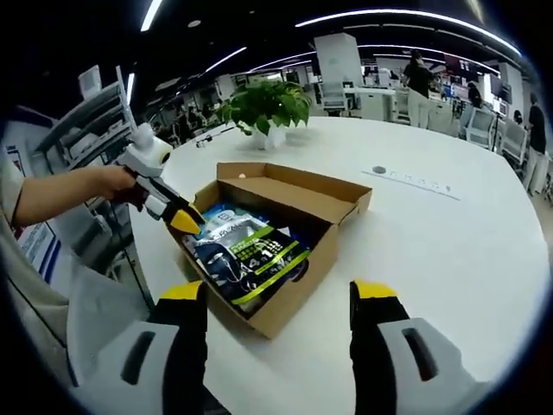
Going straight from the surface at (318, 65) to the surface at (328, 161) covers 6.0 meters.
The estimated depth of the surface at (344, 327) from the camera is 0.2 meters.
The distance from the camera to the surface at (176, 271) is 0.3 meters.
